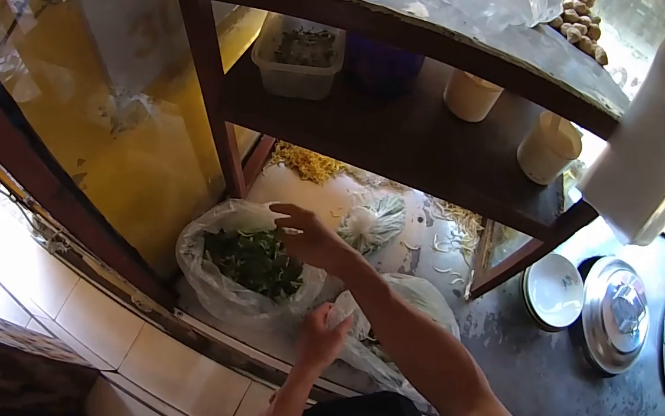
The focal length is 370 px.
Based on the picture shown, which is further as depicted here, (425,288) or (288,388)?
(425,288)

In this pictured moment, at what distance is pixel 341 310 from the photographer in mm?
493

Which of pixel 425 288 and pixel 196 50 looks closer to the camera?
pixel 196 50

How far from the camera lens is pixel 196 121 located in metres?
0.557

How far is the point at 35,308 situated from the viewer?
1157mm

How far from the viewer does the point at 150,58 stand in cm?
37.9

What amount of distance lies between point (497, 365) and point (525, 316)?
0.131 meters

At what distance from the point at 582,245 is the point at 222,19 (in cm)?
97.0

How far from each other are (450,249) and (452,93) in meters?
0.368

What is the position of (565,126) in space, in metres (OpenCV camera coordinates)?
(0.345, -0.111, 0.444)

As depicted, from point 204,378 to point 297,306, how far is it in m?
0.936

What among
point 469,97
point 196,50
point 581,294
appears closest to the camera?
point 196,50

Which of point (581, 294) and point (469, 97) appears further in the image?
point (581, 294)

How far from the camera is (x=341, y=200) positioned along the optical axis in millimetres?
760

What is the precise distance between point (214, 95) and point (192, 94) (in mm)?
59

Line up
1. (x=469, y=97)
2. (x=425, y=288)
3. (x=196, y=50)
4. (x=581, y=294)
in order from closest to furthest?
(x=196, y=50) → (x=469, y=97) → (x=425, y=288) → (x=581, y=294)

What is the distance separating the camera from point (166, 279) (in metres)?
0.624

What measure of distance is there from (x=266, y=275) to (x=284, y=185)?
0.810ft

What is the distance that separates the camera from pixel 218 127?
1.721 feet

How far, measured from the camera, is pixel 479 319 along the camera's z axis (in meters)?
0.675

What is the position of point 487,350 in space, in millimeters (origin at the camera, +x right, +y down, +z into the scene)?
(315, 281, 641)

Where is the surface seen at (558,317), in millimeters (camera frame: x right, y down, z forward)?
(461, 221, 606)

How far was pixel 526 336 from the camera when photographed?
66.1cm
